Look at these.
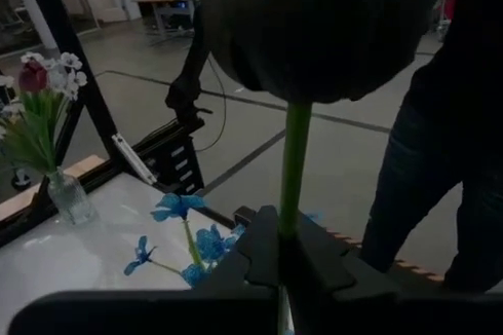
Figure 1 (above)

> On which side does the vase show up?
Left.
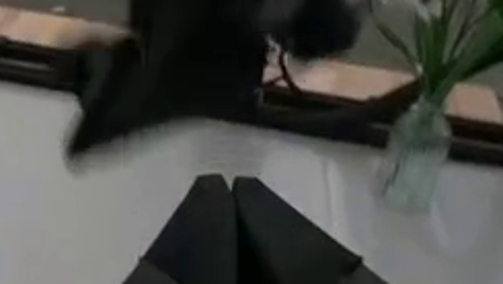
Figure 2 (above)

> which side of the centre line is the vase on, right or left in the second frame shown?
Right.
